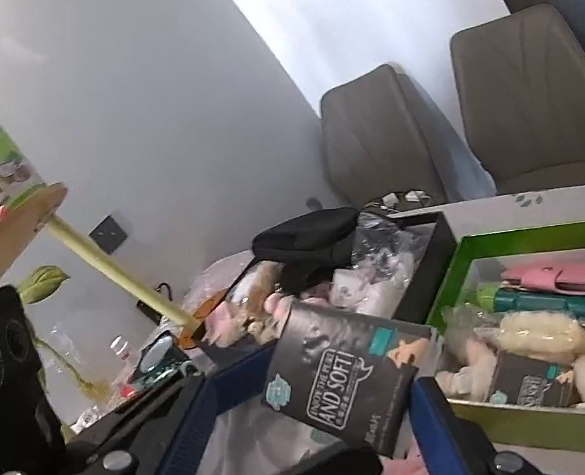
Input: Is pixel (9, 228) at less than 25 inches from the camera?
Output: yes
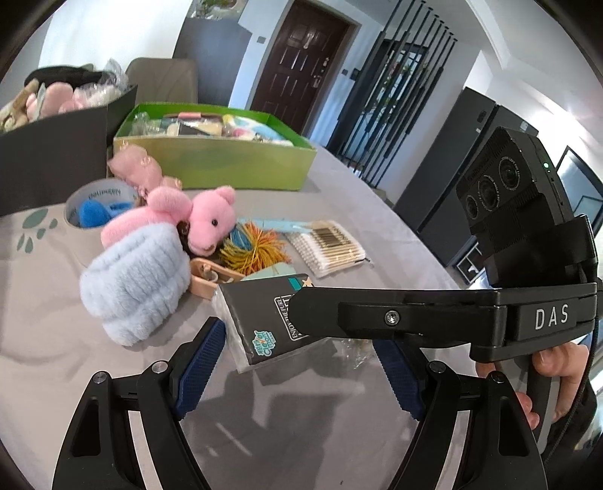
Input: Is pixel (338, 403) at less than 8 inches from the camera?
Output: yes
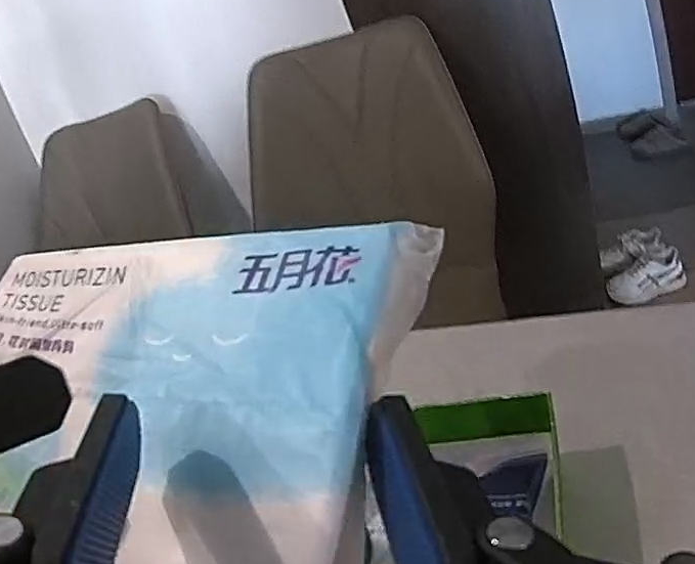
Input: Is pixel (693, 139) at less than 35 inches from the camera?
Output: no
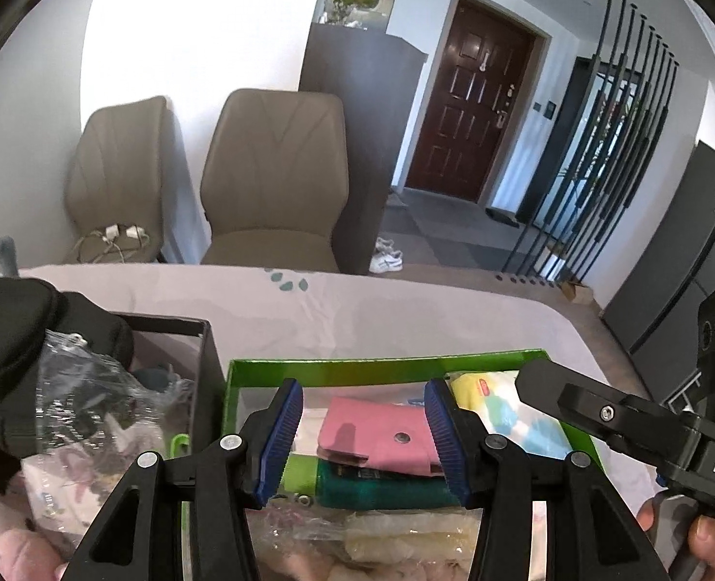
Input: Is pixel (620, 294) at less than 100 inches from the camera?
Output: yes
